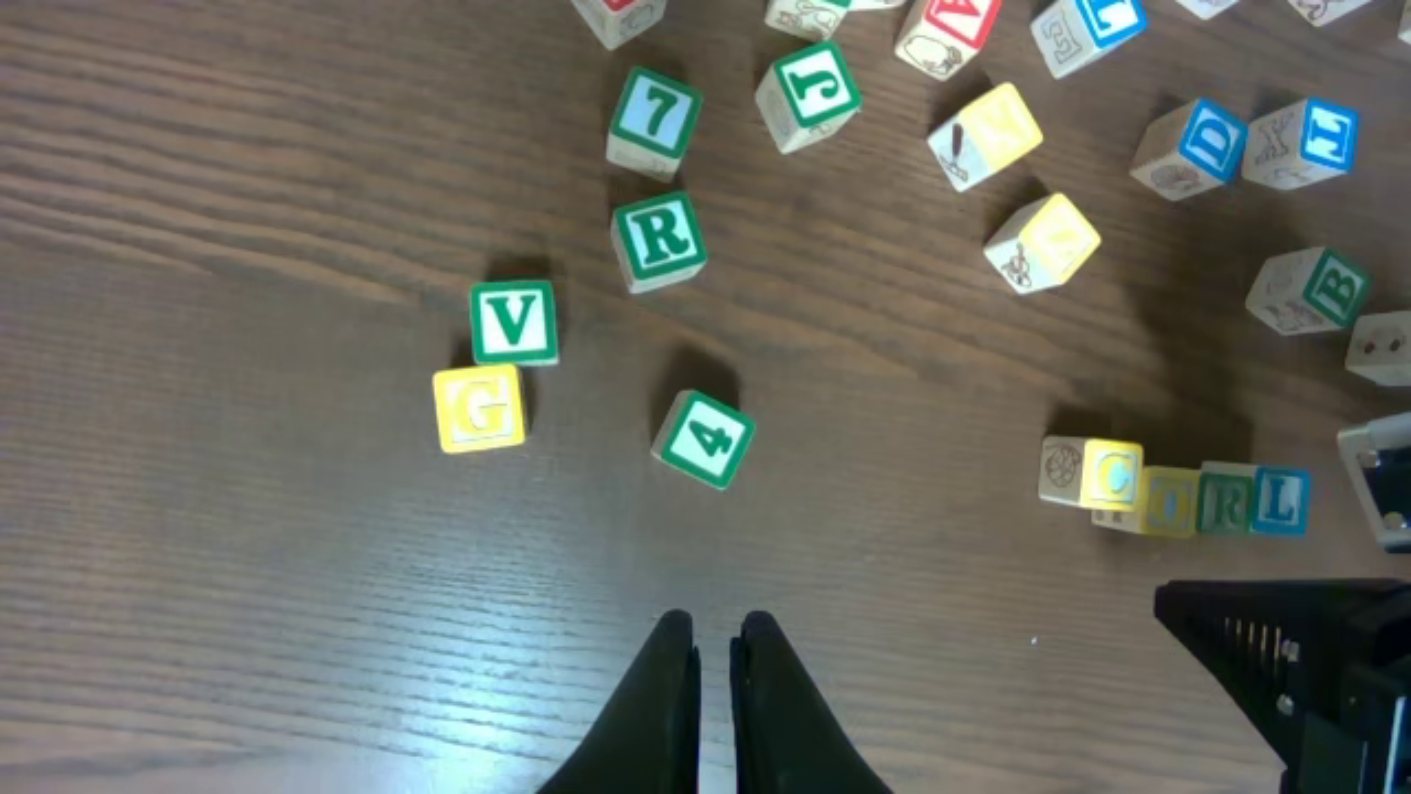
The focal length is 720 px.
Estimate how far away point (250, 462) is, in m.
0.277
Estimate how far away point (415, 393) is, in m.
0.289
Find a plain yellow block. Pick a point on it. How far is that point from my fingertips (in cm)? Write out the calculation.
Where the fingertips would meet: pixel (703, 651), depth ≈ 9.5 cm
Plain yellow block: pixel (477, 389), depth ≈ 26.4 cm
Forward = object depth - fingertip depth = 26.4 - 9.5 = 16.9 cm
Right of the fingertips ≈ -8.5 cm
Down from the fingertips ≈ -3.7 cm
Distance = sqrt(forward^2 + right^2 + down^2) = sqrt(16.9^2 + (-8.5)^2 + (-3.7)^2) = 19.3 cm
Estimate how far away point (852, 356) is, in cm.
32.4
